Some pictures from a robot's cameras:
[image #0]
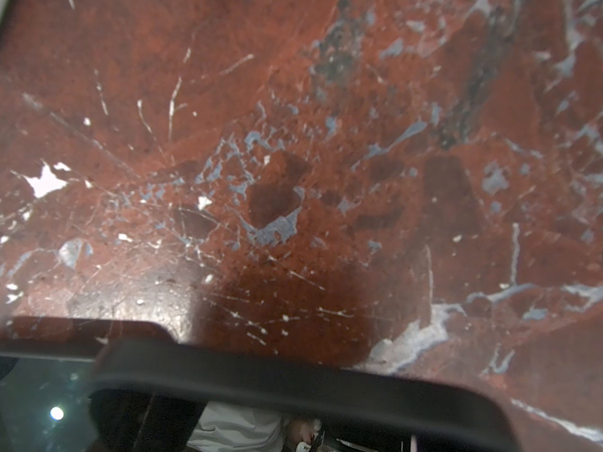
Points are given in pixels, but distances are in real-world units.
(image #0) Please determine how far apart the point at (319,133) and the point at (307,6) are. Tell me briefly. Straight line: 3.3 cm.
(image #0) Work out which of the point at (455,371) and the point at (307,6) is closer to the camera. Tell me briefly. Going with the point at (307,6).
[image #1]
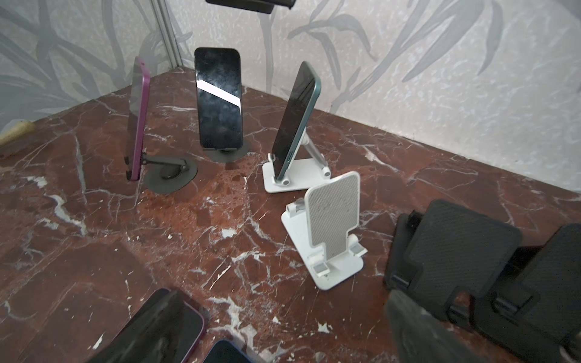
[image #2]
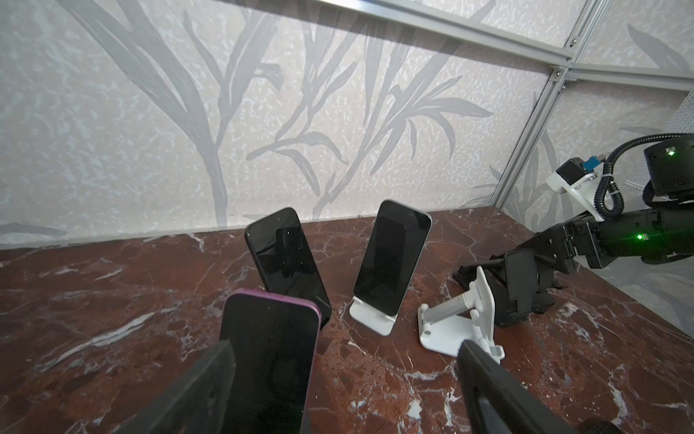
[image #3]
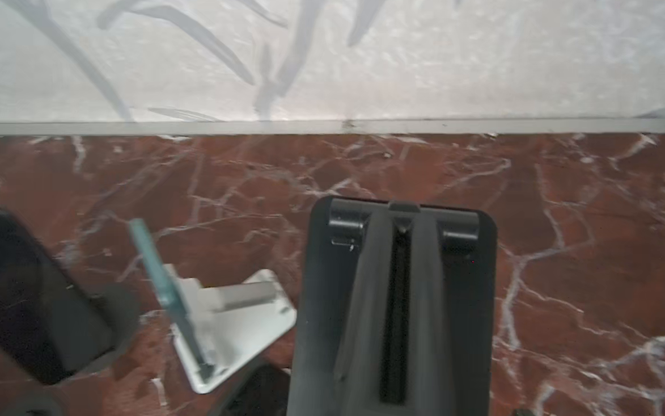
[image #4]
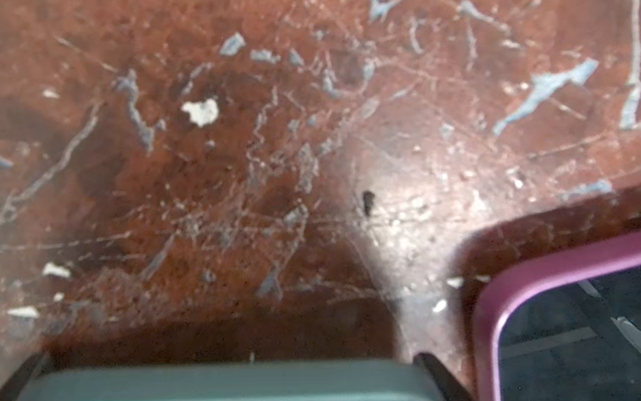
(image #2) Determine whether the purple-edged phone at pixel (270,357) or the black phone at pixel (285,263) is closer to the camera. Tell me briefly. I'd say the purple-edged phone.
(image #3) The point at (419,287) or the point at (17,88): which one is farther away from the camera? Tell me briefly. The point at (17,88) is further away.
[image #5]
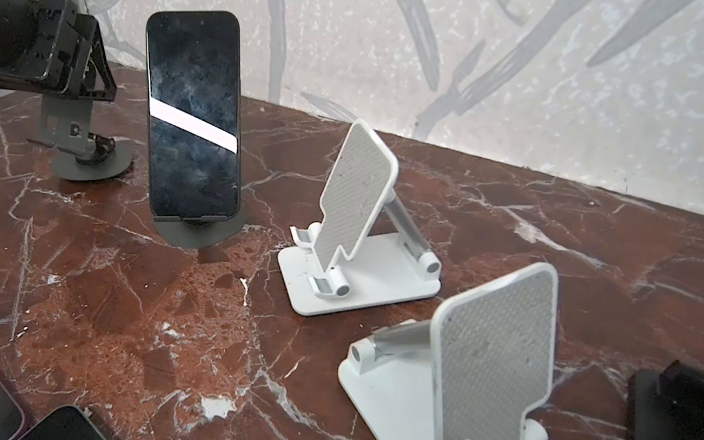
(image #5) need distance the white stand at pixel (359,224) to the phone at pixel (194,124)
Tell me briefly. Around 14.7 cm.
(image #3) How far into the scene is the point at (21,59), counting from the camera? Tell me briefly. Somewhere near 51.2 cm.
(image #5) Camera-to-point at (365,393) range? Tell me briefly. Maybe 26.1 cm.
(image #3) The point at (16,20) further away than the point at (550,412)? Yes.
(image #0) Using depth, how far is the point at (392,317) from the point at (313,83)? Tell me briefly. Around 7.8 cm.
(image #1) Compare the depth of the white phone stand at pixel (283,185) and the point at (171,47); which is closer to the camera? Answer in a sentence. The nearer one is the white phone stand at pixel (283,185).
